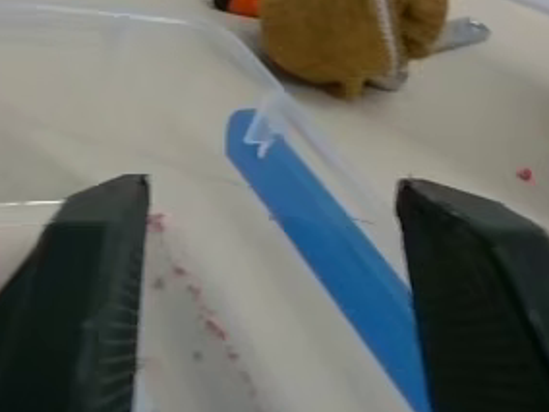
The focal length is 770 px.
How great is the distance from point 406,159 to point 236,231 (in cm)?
11.7

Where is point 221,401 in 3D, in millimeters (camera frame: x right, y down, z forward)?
(-14, 49, 194)

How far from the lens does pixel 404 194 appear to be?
0.324 ft

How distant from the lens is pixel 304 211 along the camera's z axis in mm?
237

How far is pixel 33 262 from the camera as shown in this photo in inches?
2.89

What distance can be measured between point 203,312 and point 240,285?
0.017m

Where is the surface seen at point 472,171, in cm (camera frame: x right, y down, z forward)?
(8.8, -1.6, 34.7)

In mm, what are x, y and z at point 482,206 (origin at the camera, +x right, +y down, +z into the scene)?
(24, 0, 89)

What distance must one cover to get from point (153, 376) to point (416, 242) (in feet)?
0.380

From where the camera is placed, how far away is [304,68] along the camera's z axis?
35.8 centimetres

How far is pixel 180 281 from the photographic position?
22.2cm

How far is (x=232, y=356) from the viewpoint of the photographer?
0.207 meters

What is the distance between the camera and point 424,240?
0.092 m

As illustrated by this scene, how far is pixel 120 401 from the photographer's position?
0.075m

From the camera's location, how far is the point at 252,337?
8.46 inches
